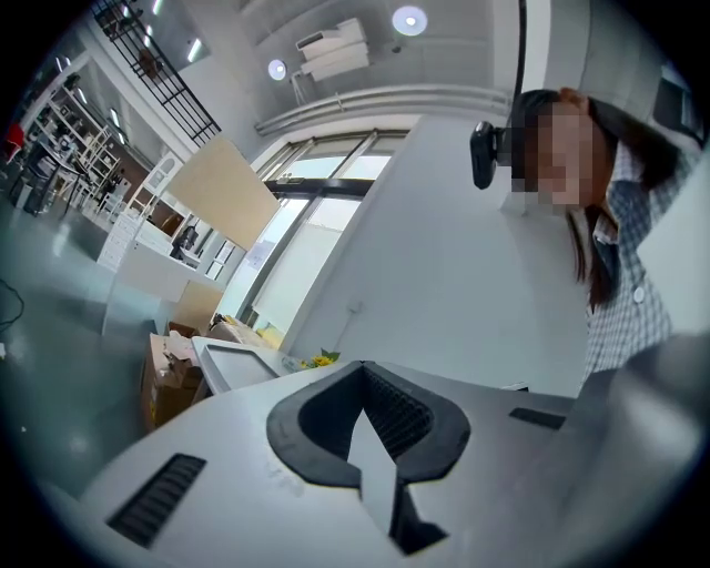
Prompt: Find the tray. Give the pixel, then the depth in m. Return JSON.
Response: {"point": [234, 361], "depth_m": 0.5}

